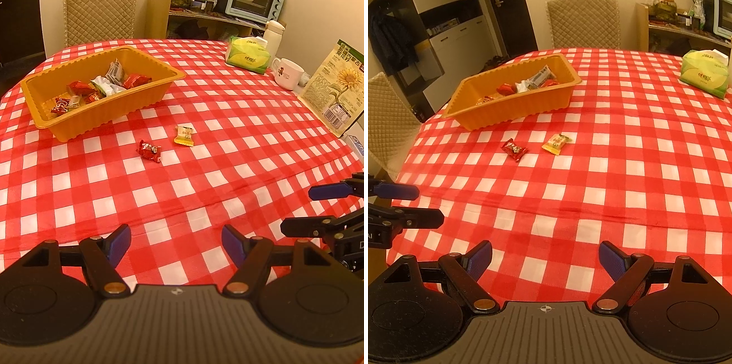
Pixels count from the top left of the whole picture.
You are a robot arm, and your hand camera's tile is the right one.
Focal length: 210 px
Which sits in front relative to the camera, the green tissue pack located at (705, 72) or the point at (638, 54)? The green tissue pack located at (705, 72).
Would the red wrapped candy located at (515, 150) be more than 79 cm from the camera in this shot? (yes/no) No.
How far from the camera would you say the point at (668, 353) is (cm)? Roughly 3.1 cm.
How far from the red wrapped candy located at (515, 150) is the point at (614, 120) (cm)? Roughly 18.6 cm.
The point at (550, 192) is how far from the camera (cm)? Roughly 29.0 cm.
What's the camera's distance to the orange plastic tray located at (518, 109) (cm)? Roughly 39.0 cm.
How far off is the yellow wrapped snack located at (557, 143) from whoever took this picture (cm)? Roughly 33.2 cm.
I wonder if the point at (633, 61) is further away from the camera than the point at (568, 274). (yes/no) Yes.
